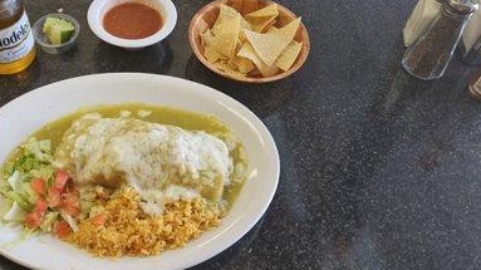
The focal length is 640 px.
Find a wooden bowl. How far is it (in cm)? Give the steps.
Pixel: (243, 9)
Edges: (190, 21), (309, 48)
Apparent size = √((309 - 190)² + (48 - 21)²) = 122 px
Actual size ≈ 13.9 cm
Distance from the camera = focal length × actual size / apparent size = 640 × 13.9 / 122 = 72.9 cm
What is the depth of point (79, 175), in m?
0.606
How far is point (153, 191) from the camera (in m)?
0.593
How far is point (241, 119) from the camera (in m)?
0.638
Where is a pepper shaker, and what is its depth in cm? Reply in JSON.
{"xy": [441, 37], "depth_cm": 68.6}
